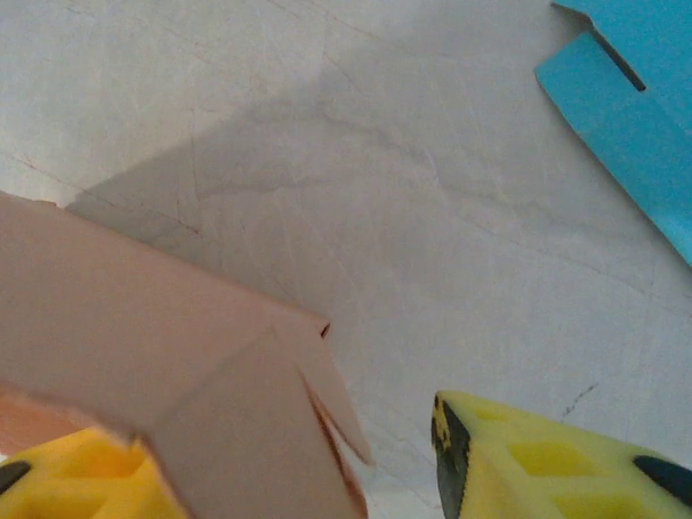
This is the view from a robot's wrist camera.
The Euclidean distance from the gripper fingertips to the paper box at (619, 84) is 17 cm.
